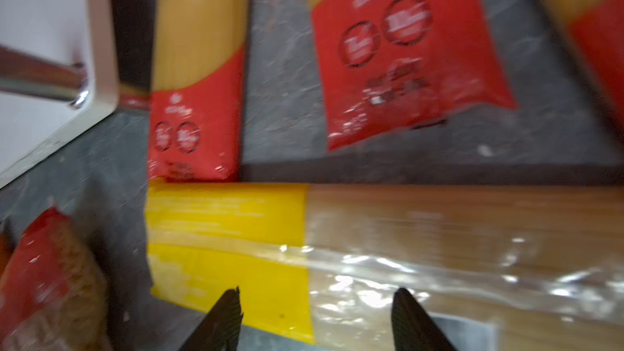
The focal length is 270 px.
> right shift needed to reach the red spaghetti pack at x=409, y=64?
Yes.
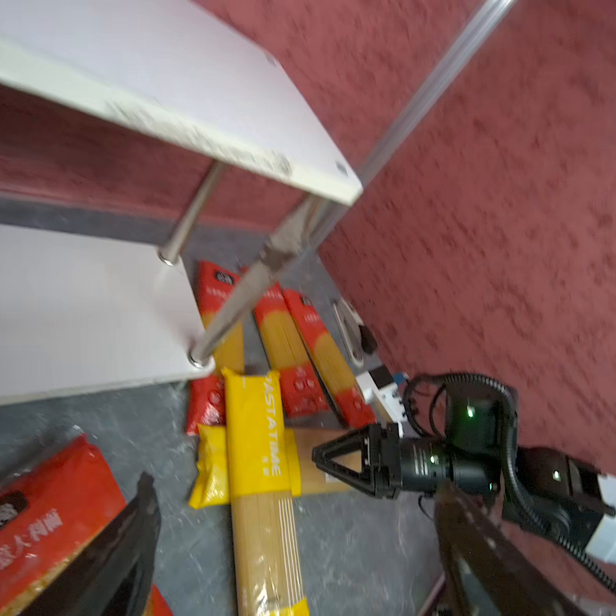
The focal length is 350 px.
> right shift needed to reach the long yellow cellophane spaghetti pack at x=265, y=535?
No.
